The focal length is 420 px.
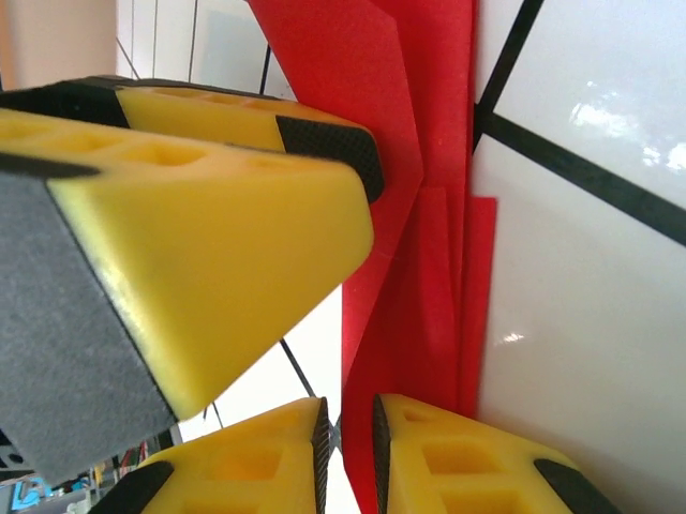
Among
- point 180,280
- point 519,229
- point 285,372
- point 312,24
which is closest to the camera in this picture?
point 180,280

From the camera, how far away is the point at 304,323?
0.468ft

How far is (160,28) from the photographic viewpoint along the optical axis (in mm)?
285

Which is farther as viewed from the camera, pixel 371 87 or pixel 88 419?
pixel 371 87

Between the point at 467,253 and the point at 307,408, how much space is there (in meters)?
0.043

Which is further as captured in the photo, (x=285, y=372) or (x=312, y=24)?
(x=285, y=372)

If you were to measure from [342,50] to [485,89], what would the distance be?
0.034 meters

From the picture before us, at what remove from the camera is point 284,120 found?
91 millimetres

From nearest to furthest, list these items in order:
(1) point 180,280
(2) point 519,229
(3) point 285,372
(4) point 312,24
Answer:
(1) point 180,280 → (2) point 519,229 → (4) point 312,24 → (3) point 285,372

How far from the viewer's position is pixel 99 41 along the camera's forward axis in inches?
18.68

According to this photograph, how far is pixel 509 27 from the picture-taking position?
0.236 feet

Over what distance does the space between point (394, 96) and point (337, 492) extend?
117 mm

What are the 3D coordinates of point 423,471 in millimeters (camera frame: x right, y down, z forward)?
(12, 30, 61)

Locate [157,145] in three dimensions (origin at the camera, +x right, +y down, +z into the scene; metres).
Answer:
(-0.028, -0.018, 0.064)

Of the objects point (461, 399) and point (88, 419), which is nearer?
point (88, 419)

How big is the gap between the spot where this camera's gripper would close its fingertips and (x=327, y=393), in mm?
42

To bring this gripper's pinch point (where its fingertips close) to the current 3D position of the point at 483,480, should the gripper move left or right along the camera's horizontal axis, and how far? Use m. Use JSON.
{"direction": "right", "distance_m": 0.018}

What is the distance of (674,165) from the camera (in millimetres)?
54

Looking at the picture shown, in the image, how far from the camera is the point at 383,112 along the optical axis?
9.0cm

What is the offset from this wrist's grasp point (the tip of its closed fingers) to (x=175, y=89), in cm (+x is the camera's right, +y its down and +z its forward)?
(-4.4, -7.7, 1.1)

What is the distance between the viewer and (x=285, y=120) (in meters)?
0.091

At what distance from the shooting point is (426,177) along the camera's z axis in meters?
0.086

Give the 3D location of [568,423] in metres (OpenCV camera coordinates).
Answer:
(0.037, 0.027, 0.069)

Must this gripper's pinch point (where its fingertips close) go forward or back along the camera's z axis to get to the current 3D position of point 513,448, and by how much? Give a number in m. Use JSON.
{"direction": "back", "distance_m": 0.027}

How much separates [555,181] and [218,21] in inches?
7.13

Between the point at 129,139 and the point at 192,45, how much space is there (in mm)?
197
